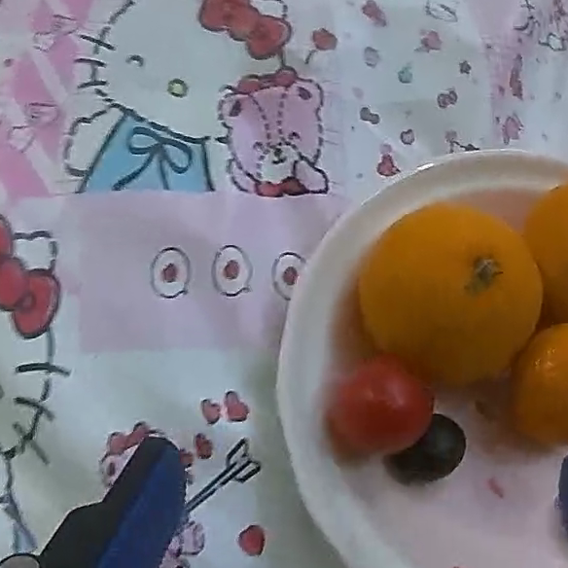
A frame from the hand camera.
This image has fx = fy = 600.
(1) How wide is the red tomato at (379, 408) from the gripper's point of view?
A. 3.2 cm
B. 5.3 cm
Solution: A
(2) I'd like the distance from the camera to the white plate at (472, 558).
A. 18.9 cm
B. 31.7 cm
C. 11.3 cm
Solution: A
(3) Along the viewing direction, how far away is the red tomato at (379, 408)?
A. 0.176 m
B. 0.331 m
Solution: A
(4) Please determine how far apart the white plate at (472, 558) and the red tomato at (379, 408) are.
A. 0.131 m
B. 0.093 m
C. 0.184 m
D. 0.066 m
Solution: D
